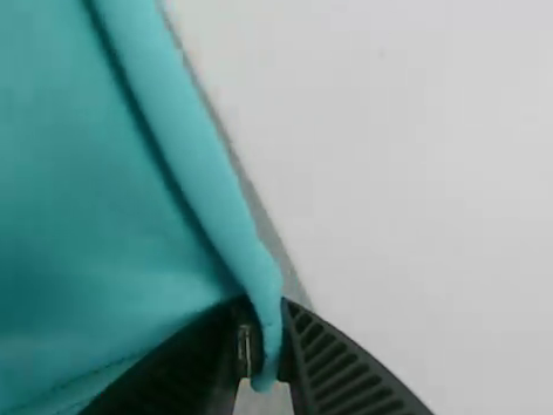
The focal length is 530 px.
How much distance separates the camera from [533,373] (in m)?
0.393

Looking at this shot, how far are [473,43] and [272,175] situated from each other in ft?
0.577

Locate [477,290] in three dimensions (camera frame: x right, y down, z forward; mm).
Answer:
(151, 62, 389)

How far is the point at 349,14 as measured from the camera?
351 mm

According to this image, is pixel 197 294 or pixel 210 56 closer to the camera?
pixel 197 294

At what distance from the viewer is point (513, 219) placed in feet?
1.194

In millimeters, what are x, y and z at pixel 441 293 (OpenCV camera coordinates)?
(126, 66, 398)

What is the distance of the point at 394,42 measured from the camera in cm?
35.0

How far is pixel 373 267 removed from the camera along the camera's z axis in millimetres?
410

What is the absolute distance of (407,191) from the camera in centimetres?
38.9

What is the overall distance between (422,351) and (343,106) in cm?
20.3

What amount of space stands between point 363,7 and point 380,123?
0.263 feet

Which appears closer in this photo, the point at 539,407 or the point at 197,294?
the point at 197,294

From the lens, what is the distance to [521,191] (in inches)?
14.01

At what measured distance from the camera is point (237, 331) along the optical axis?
4.69 inches

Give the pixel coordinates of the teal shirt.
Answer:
(62,206)

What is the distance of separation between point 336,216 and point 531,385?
0.199 m

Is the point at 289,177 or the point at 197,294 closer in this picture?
the point at 197,294
